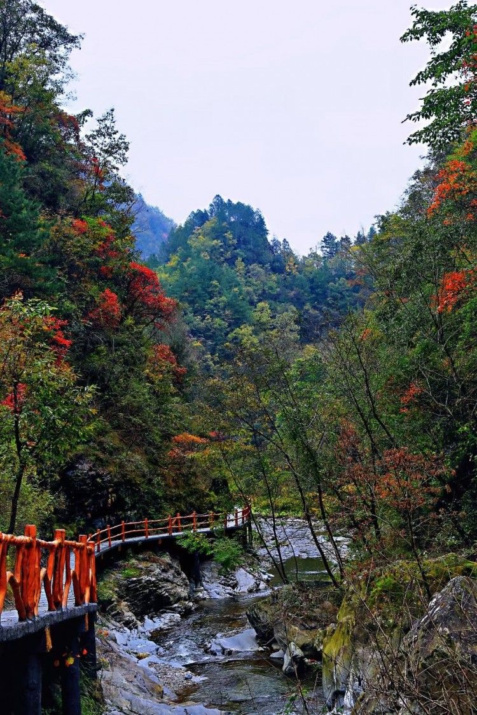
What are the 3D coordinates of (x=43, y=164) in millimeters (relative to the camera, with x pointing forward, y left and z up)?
(25703, 8807, 8707)

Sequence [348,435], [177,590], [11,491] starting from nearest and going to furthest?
[11,491], [348,435], [177,590]

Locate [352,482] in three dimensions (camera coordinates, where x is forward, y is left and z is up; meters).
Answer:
(12.05, -2.42, -2.64)

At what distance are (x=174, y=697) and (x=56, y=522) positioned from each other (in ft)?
25.4

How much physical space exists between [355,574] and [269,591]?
12581mm

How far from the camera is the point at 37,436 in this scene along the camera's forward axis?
8859 millimetres

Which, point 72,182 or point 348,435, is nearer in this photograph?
point 348,435

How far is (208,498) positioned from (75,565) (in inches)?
686

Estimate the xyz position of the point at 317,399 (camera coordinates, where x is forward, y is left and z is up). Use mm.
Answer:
(14781, -2041, -1091)

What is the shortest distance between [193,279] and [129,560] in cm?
5058

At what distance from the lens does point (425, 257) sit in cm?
1352

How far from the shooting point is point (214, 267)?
70688 millimetres

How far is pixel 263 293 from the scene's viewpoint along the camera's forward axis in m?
77.5

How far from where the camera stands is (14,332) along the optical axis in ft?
27.3

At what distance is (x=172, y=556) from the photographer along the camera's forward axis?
20562 millimetres

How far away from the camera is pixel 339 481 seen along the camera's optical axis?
41.0ft

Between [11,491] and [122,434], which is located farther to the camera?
[122,434]

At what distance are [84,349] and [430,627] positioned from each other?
20.0 m

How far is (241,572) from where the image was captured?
22.1 meters

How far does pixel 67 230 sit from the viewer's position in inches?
901

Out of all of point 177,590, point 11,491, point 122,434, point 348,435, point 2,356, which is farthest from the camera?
point 122,434

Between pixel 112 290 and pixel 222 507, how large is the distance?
454 inches
